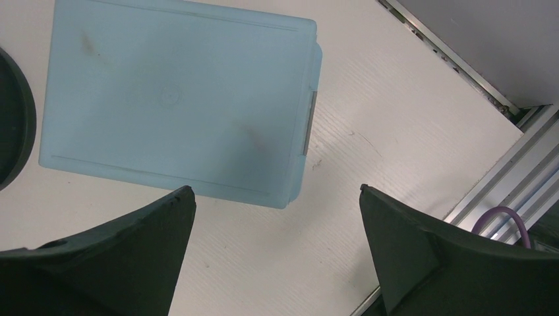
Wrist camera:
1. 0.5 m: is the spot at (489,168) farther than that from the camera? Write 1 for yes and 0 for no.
0
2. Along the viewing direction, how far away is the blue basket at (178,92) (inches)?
11.6 in
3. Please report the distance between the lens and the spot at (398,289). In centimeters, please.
10.5 cm
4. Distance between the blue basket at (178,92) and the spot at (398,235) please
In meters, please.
0.261 m
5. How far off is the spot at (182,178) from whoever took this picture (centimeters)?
29.9 cm
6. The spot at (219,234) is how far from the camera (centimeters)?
38.6 cm
